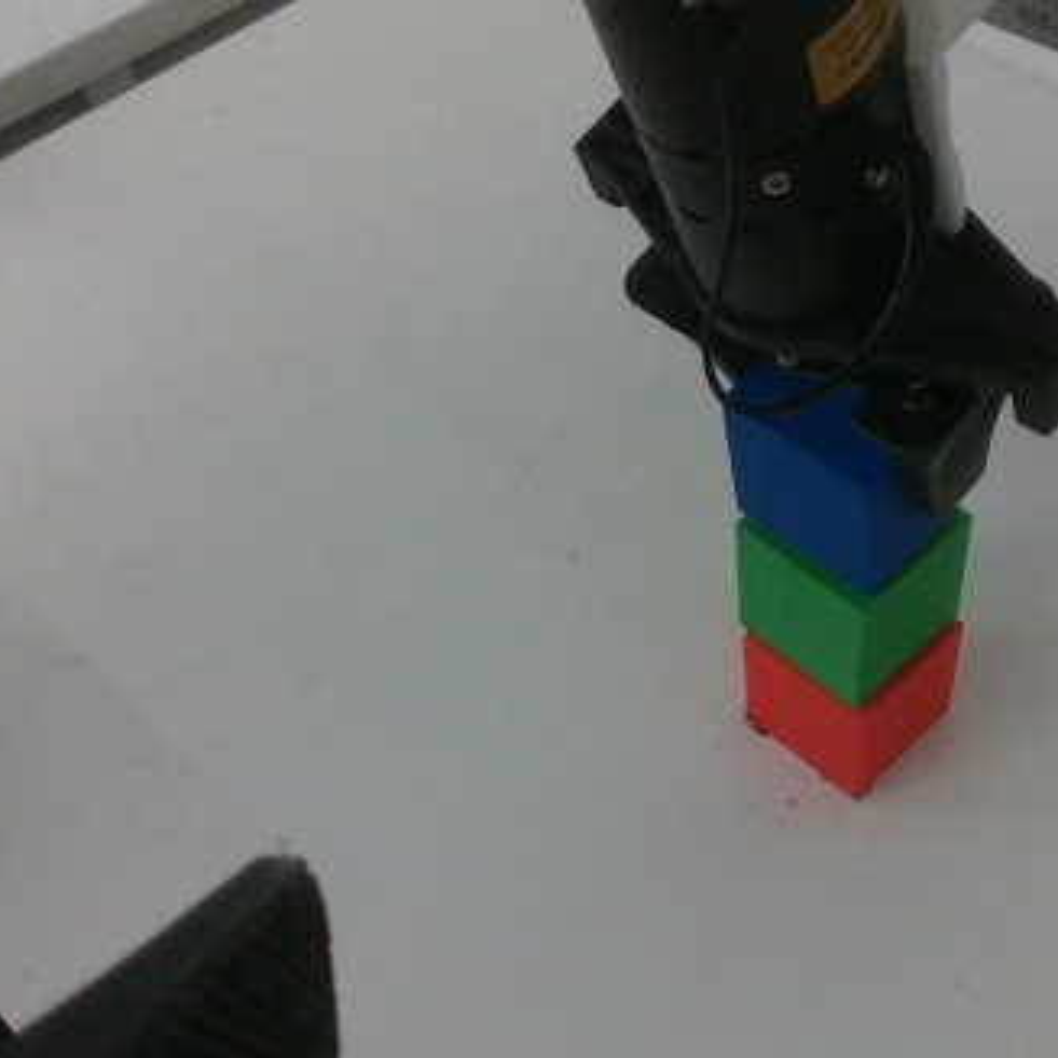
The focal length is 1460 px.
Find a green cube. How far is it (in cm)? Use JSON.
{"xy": [842, 632], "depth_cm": 42.1}
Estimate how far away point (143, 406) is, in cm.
60.7
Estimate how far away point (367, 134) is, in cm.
71.8
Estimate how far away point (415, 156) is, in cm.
70.6
